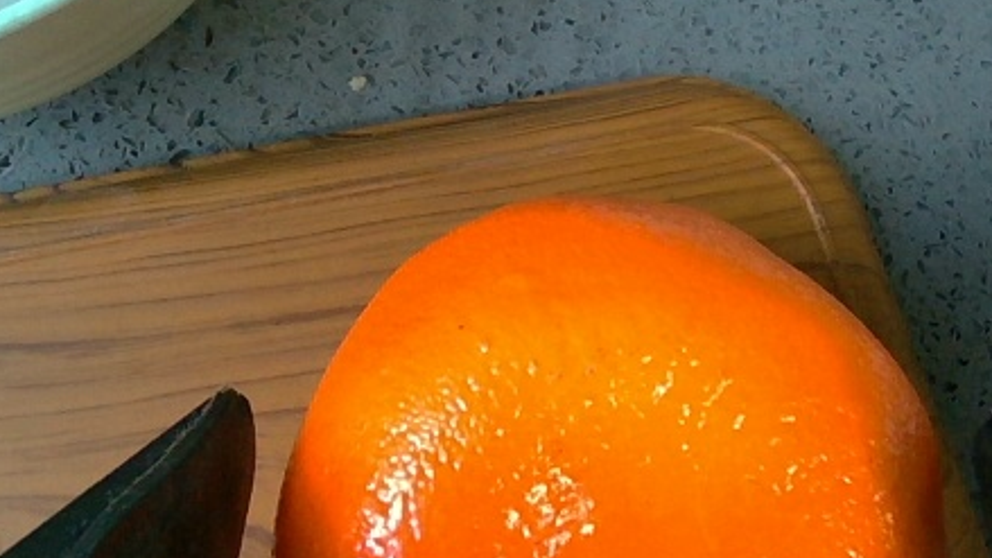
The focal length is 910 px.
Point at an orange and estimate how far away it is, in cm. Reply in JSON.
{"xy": [611, 502], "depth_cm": 7.7}
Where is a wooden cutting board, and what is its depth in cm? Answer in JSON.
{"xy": [3, 344], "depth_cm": 13.2}
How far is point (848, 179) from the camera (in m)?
0.174
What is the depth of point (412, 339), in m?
0.085
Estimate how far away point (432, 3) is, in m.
0.171
